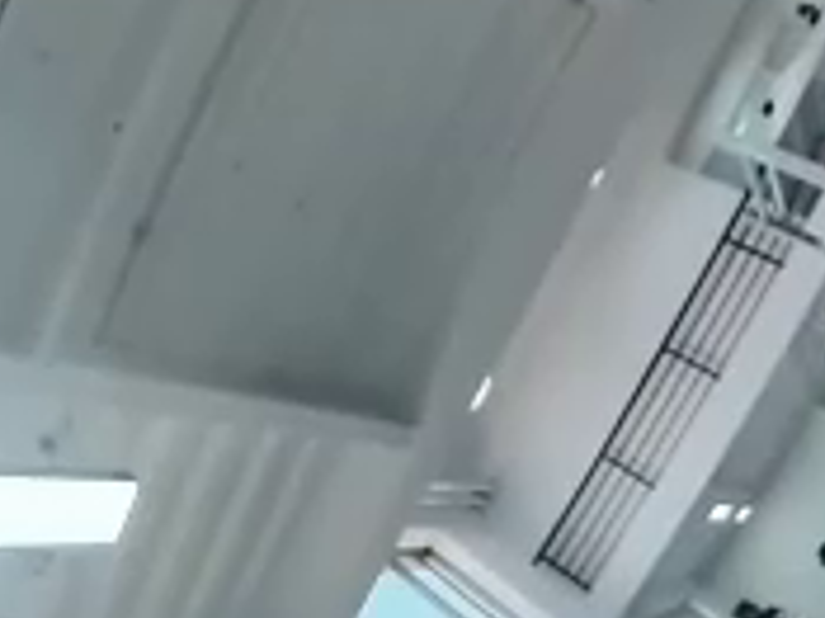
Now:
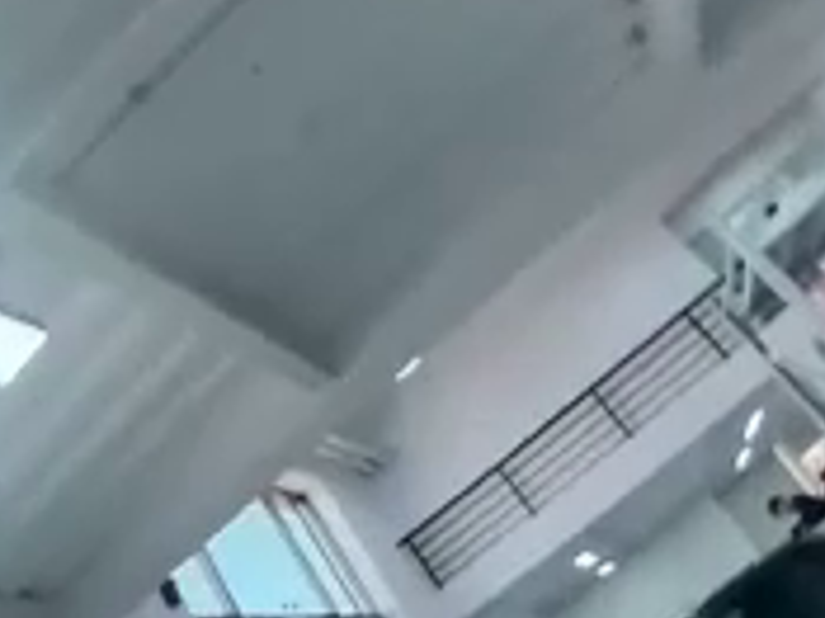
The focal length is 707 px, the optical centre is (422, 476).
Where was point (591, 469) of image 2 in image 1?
[692, 422]
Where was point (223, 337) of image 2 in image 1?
[300, 425]
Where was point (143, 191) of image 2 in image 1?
[176, 319]
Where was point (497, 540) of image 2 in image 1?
[627, 524]
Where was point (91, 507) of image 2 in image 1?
out of view
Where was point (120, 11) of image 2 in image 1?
[91, 166]
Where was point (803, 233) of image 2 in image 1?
[809, 115]
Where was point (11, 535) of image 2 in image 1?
out of view
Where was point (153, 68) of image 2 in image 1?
[141, 205]
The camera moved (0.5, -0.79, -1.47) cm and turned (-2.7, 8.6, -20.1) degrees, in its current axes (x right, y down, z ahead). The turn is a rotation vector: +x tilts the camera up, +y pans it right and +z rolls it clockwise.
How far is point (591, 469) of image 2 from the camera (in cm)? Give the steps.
Same point in image 1: (692, 422)
Lens distortion: too large to triangulate
Depth by eye ≈ 402.1 cm
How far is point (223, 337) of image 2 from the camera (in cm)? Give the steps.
Same point in image 1: (300, 425)
Lens distortion: small
Without the rotation = (300, 425) rotated by (2.7, -8.6, 20.1) degrees = (221, 330)
Parallax in y = 330 - 337 = -7 px, too small to triangulate
Depth by eye ≈ 213.7 cm
